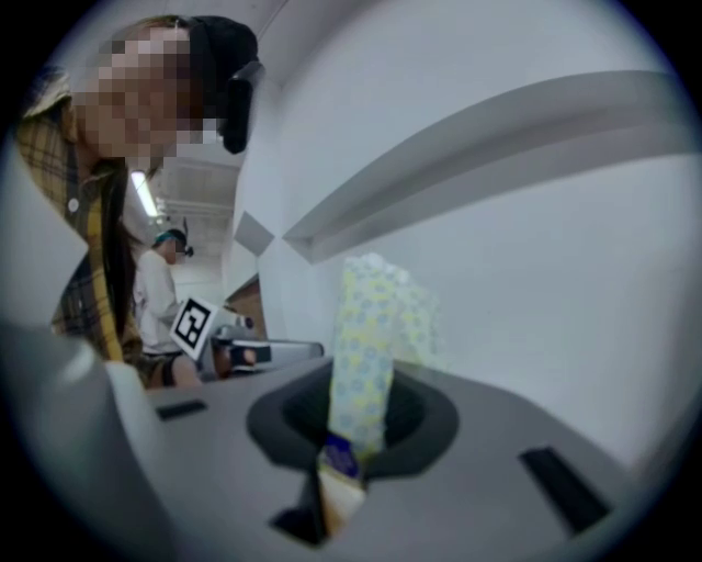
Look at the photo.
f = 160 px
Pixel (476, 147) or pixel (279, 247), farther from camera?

Pixel (279, 247) is more distant.

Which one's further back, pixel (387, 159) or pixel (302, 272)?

pixel (302, 272)

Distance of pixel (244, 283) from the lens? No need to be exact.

Its depth is about 165 centimeters.

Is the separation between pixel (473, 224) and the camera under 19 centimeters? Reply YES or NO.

NO

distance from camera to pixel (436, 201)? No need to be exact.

Maybe 41 centimeters.

